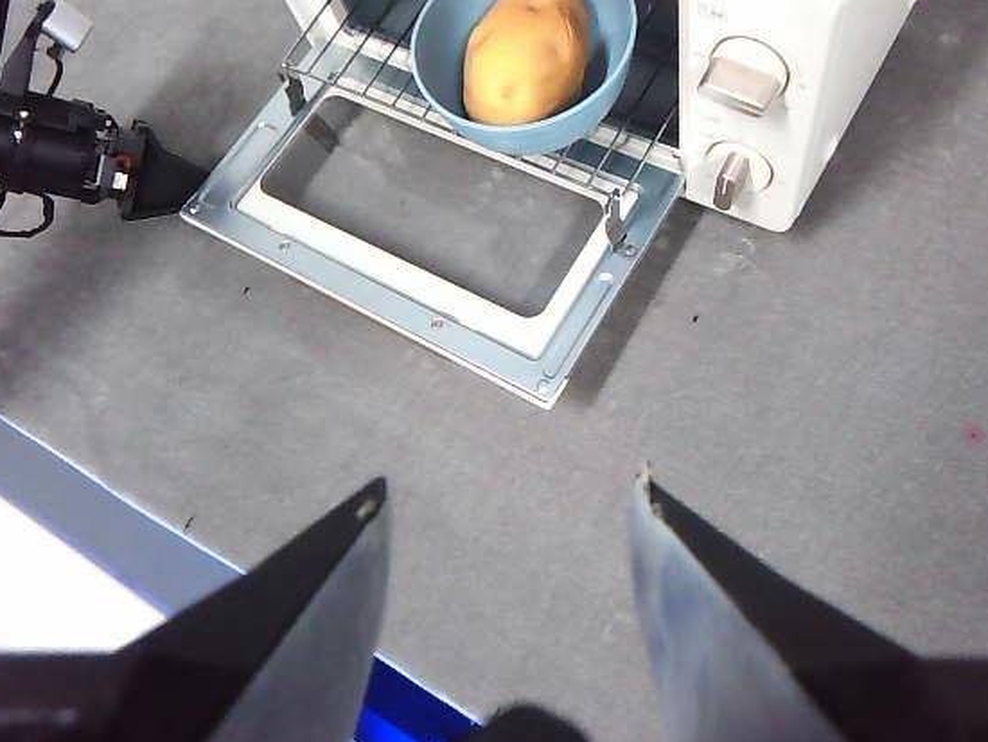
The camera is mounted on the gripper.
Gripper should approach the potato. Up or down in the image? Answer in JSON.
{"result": "up"}
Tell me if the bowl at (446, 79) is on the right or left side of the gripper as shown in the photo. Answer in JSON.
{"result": "left"}
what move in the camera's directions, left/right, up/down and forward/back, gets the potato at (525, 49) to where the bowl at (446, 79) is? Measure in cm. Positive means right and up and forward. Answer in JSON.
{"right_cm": -4.4, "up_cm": -0.1, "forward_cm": 4.6}
